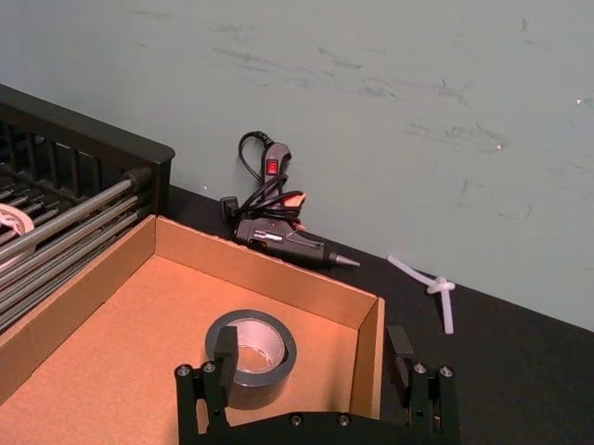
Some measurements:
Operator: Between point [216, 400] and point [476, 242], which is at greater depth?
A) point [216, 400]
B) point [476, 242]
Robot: B)
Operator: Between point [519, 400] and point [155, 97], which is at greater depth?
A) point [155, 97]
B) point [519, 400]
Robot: A)
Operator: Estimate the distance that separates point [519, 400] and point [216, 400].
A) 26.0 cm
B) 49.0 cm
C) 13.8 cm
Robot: A)
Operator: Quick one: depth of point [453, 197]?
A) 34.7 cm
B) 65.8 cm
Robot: A)
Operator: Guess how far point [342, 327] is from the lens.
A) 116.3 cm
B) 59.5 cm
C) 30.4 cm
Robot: C)
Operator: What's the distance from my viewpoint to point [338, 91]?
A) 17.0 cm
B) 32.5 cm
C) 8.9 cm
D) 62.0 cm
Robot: B)
